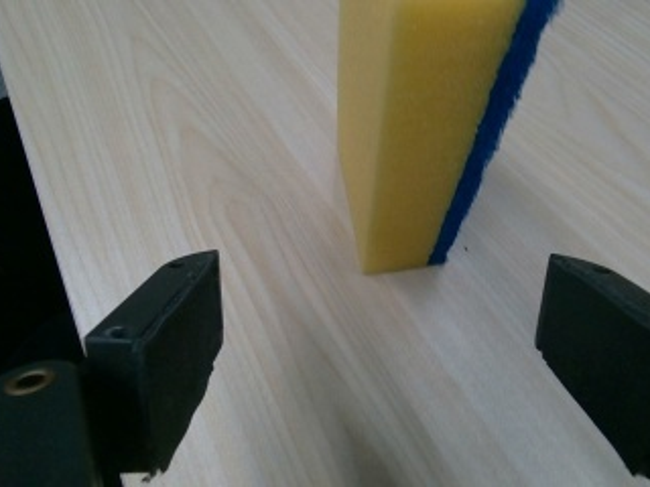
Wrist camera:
By my estimate, the surface at (425, 248) is 6.2 inches from the camera.
The scene depth at the surface at (61, 138) is 8.3 inches.
By my estimate, the surface at (240, 205) is 7.5 inches from the camera.
